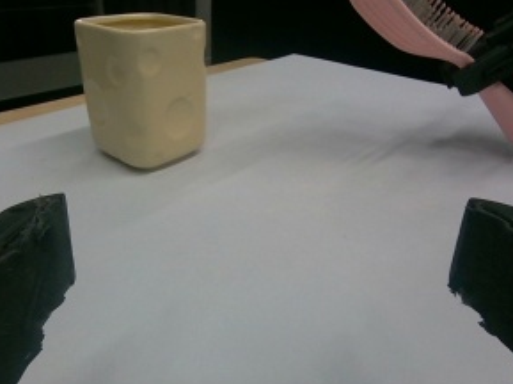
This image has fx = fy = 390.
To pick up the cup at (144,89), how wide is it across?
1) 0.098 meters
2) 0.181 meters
1
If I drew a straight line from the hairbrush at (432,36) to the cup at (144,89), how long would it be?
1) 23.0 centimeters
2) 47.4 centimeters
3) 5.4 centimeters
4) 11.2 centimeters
1
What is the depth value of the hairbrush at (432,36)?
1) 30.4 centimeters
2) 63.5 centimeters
1
